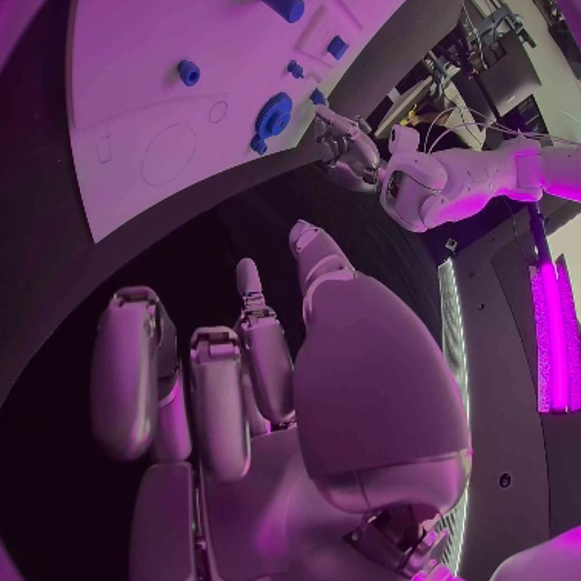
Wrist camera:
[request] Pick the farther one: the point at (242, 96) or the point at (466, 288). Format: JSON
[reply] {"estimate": "point at (466, 288)"}
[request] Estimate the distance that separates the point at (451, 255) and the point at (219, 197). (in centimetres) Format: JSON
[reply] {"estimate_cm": 283.3}
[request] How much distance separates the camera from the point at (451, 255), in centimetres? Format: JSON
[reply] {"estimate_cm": 214.7}
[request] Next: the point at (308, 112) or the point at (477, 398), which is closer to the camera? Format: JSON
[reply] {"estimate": "point at (308, 112)"}
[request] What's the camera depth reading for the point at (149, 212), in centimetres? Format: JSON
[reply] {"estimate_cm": 22.0}
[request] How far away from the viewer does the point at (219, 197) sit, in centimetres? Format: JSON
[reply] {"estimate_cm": 34.8}
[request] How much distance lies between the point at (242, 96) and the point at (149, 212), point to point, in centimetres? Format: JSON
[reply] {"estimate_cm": 15.5}
